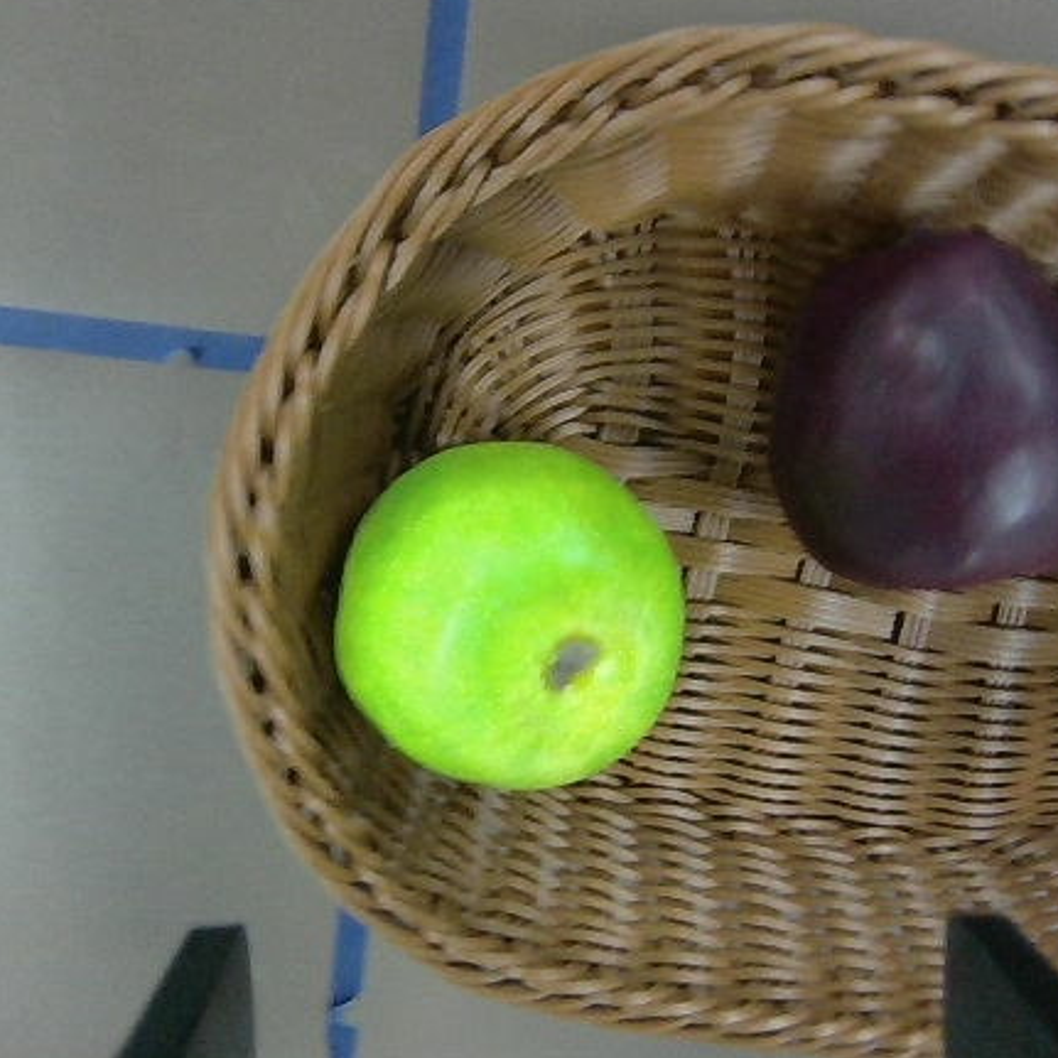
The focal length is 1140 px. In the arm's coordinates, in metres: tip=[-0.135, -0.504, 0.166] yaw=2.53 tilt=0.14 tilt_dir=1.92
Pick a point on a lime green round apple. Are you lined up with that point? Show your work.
Lime green round apple: pixel (514, 600)
Where the gripper would land: (511, 713)
Gap right in the picture ≈ 0.001 m
Gap up in the picture ≈ 0.026 m
Picture right, in the arm's axes = (cos(yaw), sin(yaw)) = (cos(2.53), sin(2.53)) = (-0.819, 0.574)
Picture up, in the arm's axes = (-sin(yaw), cos(yaw)) = (-0.574, -0.819)
Move = gap right · picture right + gap up · picture up = 0.001 · (-0.819, 0.574) + 0.026 · (-0.574, -0.819) = (-0.016, -0.021) m
New position = tip + move = (-0.135, -0.504) + (-0.016, -0.021) = (-0.151, -0.525) m
Distance to move = √((-0.016)² + (-0.021)²) = 0.026 m
Lined up (within 0.02 m)? 0.026 ≥ 0.02, so no
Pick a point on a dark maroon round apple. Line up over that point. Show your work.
Dark maroon round apple: pixel (946, 403)
Where the gripper would land: (511, 713)
Gap right in the picture ≈ 0.096 m
Gap up in the picture ≈ 0.066 m
Picture right, in the arm's axes = (cos(yaw), sin(yaw)) = (cos(2.53), sin(2.53)) = (-0.819, 0.574)
Picture up, in the arm's axes = (-sin(yaw), cos(yaw)) = (-0.574, -0.819)
Move = gap right · picture right + gap up · picture up = 0.096 · (-0.819, 0.574) + 0.066 · (-0.574, -0.819) = (-0.117, 0.001) m
New position = tip + move = (-0.135, -0.504) + (-0.117, 0.001) = (-0.252, -0.503) m
Distance to move = √((-0.117)² + 0.001²) = 0.117 m
Lined up before the move (within 0.02 m)? 0.117 ≥ 0.02, so no
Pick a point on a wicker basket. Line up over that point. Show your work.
Wicker basket: pixel (580, 268)
Where the gripper would land: (511, 713)
Gap right in the picture ≈ 0.027 m
Gap up in the picture ≈ 0.098 m
Picture right, in the arm's axes = (cos(yaw), sin(yaw)) = (cos(2.53), sin(2.53)) = (-0.819, 0.574)
Picture up, in the arm's axes = (-sin(yaw), cos(yaw)) = (-0.574, -0.819)
Move = gap right · picture right + gap up · picture up = 0.027 · (-0.819, 0.574) + 0.098 · (-0.574, -0.819) = (-0.078, -0.065) m
New position = tip + move = (-0.135, -0.504) + (-0.078, -0.065) = (-0.213, -0.569) m
Distance to move = √((-0.078)² + (-0.065)²) = 0.102 m
Lined up before the move (within 0.02 m)? 0.102 ≥ 0.02, so no
